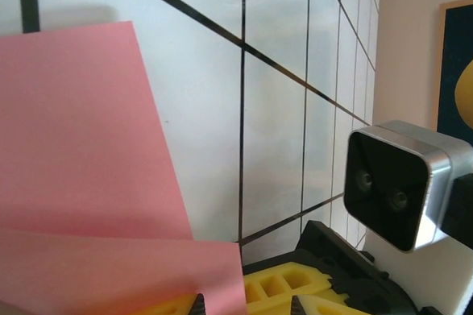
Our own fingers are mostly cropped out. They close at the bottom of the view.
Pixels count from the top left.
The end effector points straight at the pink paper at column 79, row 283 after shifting 41 millimetres to the left and 19 millimetres up.
